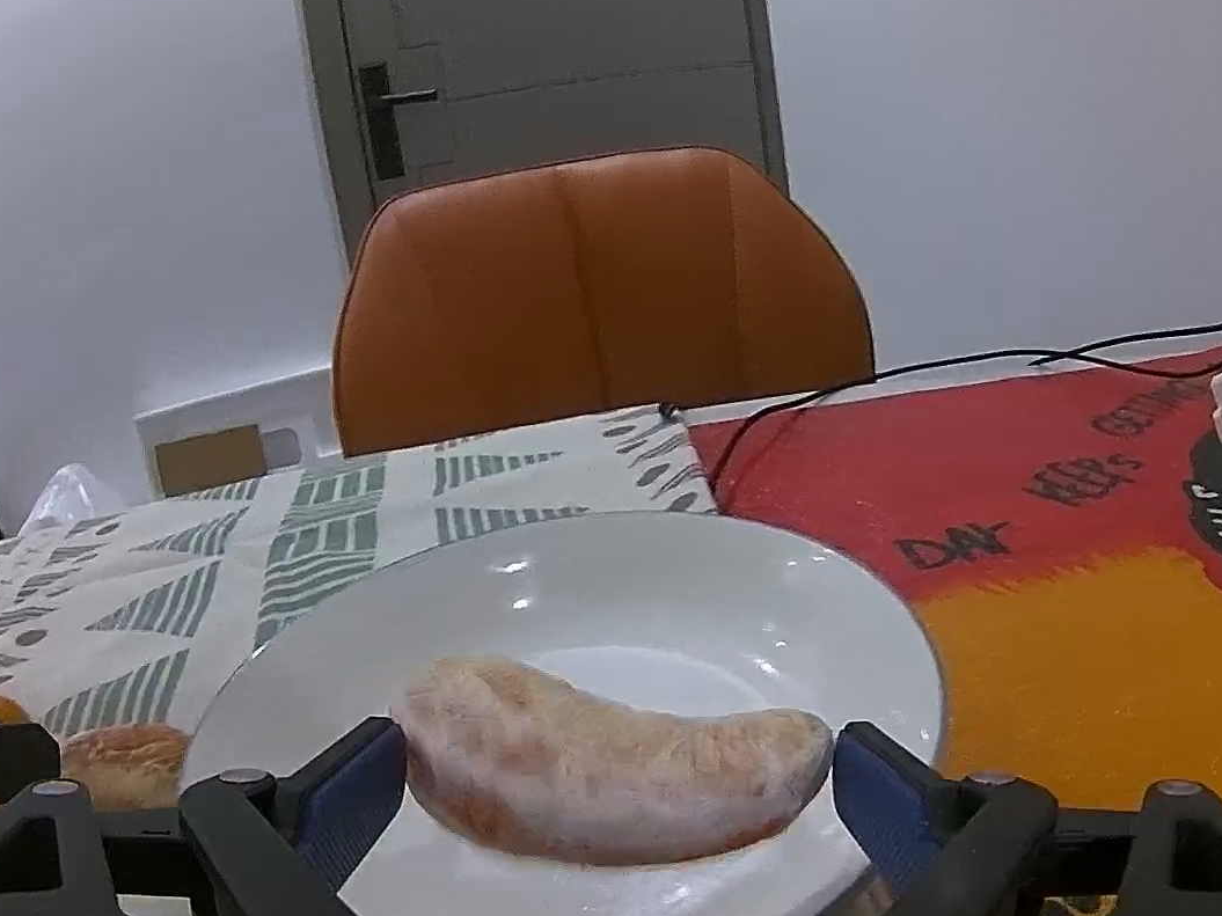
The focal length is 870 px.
Q: Does the sausage @ (608,775) or the plate @ (597,572) sit farther from the camera?
(a) the sausage (b) the plate
A: (b)
Q: How long do you think the sausage @ (608,775) is?
(a) 33 mm (b) 60 mm
A: (b)
